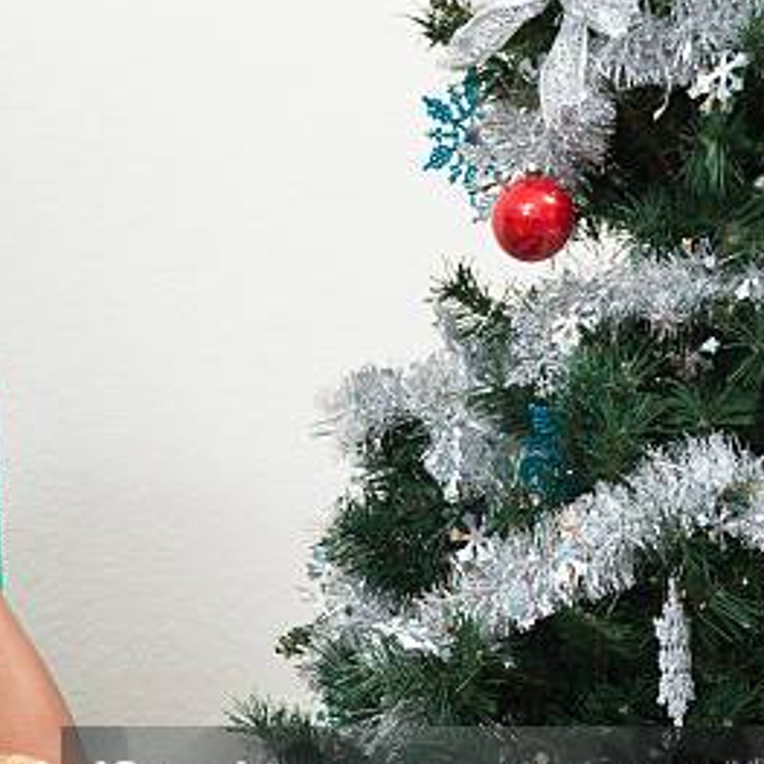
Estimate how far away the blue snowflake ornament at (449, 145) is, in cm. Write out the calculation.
Endpoints: (472, 70), (472, 203)
Real size ≈ 8.6 cm
Apparent size = 203 − 70 = 133 px
Focal length ≈ 4220 px
Distance = focal length × real size ÷ apparent size = 4220 × 8.6 ÷ 133 = 272.9 cm
